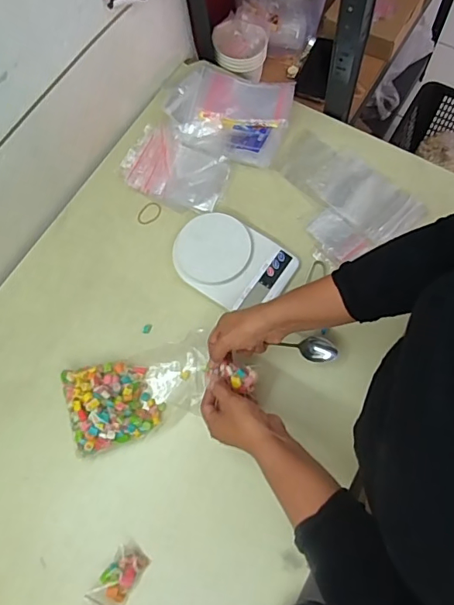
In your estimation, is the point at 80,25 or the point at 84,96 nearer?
the point at 80,25

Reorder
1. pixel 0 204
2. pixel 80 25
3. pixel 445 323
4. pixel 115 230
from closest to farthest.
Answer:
pixel 445 323
pixel 80 25
pixel 0 204
pixel 115 230

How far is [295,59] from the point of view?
975mm

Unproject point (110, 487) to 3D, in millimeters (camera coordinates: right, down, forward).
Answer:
(-155, 248, 685)

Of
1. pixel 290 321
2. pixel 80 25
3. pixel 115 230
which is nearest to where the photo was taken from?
pixel 290 321

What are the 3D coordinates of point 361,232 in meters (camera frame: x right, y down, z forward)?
(0.217, -0.115, 0.739)

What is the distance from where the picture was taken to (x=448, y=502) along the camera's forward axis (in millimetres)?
269

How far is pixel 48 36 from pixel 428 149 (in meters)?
1.16

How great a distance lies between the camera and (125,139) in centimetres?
81.6

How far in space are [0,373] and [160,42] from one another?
58.7cm

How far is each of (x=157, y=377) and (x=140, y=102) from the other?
49.0 cm

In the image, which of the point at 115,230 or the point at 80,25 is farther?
the point at 115,230

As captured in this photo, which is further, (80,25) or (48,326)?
(48,326)

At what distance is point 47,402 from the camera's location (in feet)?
2.37

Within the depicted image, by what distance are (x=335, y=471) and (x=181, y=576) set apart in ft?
0.79

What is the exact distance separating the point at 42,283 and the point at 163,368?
0.792 feet

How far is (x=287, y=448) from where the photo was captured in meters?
0.54

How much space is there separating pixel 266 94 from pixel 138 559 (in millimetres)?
745

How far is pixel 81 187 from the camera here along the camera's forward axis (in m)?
0.82

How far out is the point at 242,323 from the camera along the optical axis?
589 mm

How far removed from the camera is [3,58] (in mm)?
567

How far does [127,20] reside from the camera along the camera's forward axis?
674 mm

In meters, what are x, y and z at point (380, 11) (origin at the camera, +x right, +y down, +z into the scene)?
(0.320, -0.609, 0.916)
